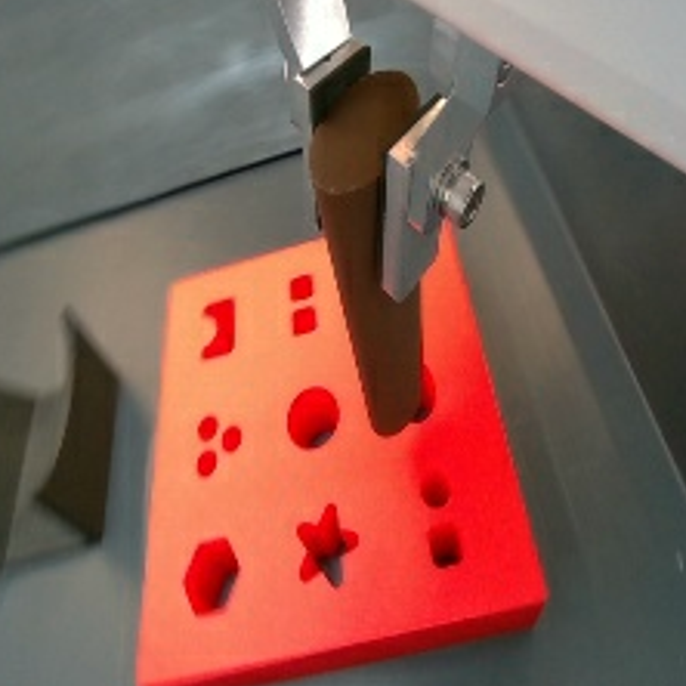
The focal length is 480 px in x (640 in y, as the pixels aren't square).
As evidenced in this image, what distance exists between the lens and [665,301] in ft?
1.033

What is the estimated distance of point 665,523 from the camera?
0.300 m

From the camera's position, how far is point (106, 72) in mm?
514

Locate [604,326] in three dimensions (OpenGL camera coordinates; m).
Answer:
(0.199, 0.010, -0.366)

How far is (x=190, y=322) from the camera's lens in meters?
0.379

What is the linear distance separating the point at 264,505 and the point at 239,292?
138 millimetres

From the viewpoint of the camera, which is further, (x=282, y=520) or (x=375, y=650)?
(x=282, y=520)

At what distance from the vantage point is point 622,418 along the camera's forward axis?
33.3 centimetres

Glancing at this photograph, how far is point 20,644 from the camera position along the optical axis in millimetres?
346

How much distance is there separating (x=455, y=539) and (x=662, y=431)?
161 millimetres

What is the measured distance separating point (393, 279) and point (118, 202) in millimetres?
483

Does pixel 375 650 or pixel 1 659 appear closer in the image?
pixel 375 650

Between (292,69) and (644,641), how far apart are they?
0.989 ft

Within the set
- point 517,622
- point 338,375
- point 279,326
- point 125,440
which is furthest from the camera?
point 125,440

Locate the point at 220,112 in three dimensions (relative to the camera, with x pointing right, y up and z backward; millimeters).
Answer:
(-131, 186, -515)

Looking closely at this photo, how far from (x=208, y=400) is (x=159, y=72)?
0.317 meters

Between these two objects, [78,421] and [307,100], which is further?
[78,421]

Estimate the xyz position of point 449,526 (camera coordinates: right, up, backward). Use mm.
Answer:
(62, -80, -279)

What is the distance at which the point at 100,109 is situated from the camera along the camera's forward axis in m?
0.519

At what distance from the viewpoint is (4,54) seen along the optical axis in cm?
51.7

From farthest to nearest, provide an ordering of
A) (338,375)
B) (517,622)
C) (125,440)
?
1. (125,440)
2. (338,375)
3. (517,622)

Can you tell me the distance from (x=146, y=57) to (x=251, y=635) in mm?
456

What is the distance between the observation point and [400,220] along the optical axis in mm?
125
